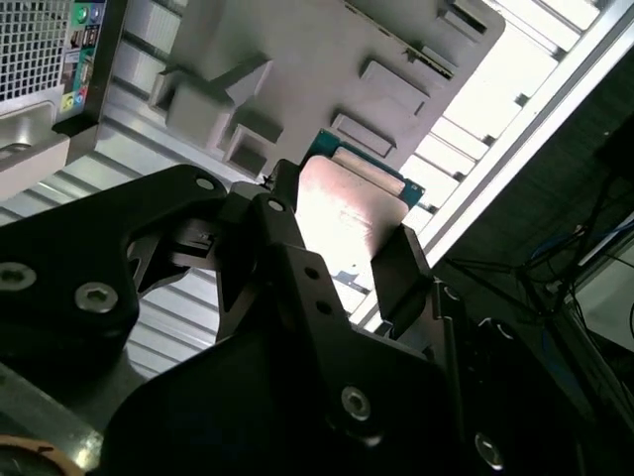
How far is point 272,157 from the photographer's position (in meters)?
0.358

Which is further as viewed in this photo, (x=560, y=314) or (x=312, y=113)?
(x=560, y=314)

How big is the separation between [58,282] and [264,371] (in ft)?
0.125

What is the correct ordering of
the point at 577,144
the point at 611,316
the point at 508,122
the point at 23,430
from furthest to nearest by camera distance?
the point at 611,316 → the point at 577,144 → the point at 508,122 → the point at 23,430

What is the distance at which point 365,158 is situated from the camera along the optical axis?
0.142 metres

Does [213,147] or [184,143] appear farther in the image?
[184,143]

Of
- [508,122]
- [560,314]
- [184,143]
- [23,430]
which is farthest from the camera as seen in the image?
[560,314]

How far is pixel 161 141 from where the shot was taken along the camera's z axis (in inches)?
14.47

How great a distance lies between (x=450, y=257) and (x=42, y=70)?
130.4cm

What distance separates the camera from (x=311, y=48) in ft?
1.010

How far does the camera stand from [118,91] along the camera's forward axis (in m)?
0.346

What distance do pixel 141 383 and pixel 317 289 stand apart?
0.038 m

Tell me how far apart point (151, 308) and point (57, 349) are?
1.487 feet

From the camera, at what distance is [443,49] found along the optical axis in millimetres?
299

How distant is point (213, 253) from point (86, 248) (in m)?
0.040

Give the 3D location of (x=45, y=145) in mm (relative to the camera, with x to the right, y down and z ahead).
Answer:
(-202, -67, 290)

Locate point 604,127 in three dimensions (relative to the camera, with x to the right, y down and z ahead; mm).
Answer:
(833, -310, 1118)

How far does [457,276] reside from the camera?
1.377 meters

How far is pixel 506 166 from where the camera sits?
1.140ft

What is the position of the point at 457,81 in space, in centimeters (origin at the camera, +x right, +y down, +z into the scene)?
(11.3, -12.2, 31.0)

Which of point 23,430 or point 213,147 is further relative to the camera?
point 213,147

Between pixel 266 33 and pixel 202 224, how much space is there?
25.3 centimetres

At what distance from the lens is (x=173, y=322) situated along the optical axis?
0.486 metres
